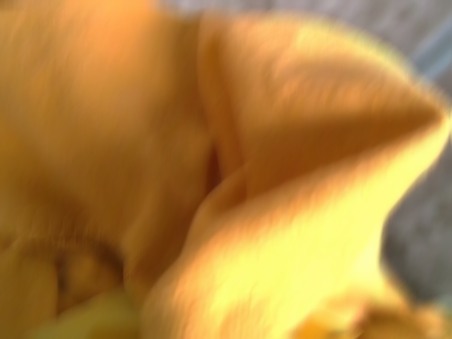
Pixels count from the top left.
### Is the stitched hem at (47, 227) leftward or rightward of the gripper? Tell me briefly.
My answer: left.

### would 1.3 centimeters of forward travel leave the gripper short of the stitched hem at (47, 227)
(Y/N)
Y.

